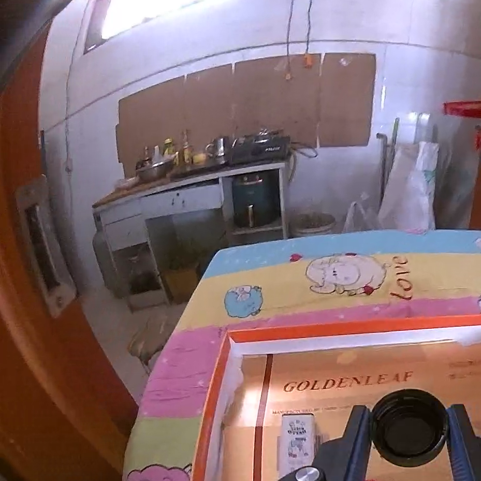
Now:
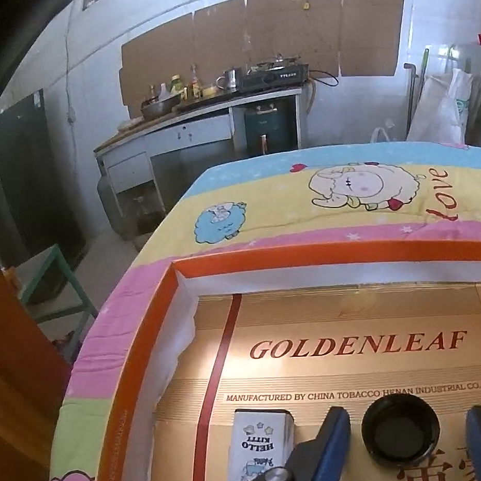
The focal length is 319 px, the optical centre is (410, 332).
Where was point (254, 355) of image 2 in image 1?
[286, 389]
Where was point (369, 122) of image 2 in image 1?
[345, 192]
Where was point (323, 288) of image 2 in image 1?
[325, 350]
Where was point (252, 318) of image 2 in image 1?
[281, 368]
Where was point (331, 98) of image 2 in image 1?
[310, 168]
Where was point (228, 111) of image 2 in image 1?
[218, 181]
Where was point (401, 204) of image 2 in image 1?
[372, 289]
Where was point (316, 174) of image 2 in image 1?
[310, 264]
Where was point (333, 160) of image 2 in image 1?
[322, 251]
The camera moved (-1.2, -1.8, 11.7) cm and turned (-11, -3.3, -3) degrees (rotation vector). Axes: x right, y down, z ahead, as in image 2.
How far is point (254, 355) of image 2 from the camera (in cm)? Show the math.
Match in image 1: (286, 389)
Lens distortion: too large to triangulate
Estimated depth: about 14.9 cm
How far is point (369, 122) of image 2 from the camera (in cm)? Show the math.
Match in image 1: (345, 192)
Lens distortion: too large to triangulate
Estimated depth: about 161.2 cm
